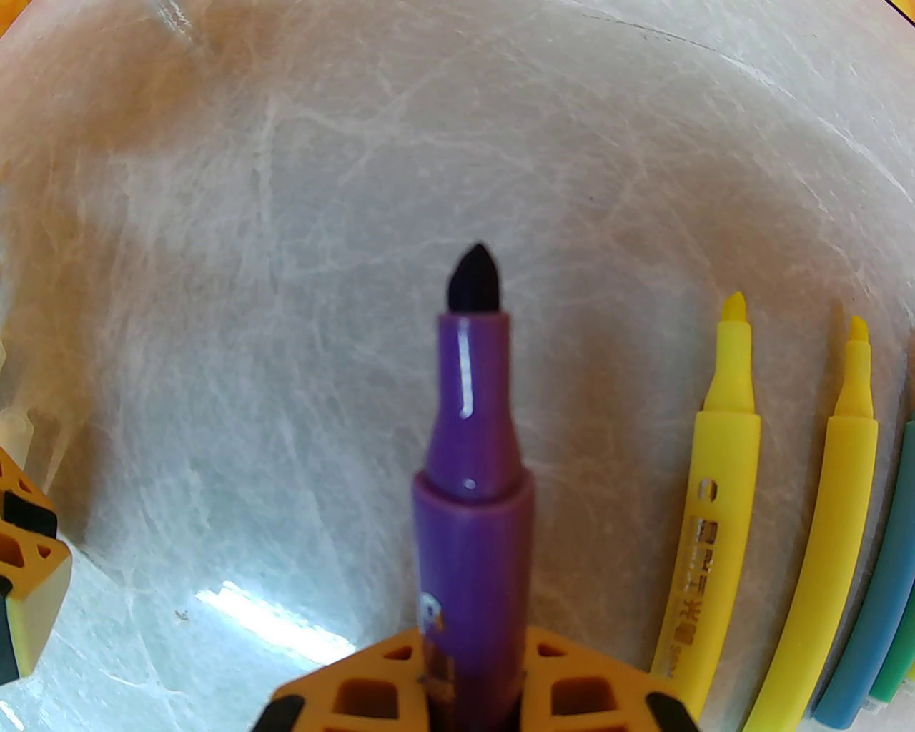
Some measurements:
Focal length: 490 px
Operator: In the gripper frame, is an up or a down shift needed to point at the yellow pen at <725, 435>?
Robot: up
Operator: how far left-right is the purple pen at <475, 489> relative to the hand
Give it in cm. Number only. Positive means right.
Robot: -0.1
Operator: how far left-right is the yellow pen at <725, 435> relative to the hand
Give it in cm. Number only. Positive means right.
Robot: 5.0
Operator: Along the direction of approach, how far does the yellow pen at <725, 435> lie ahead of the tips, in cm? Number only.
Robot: 1.4
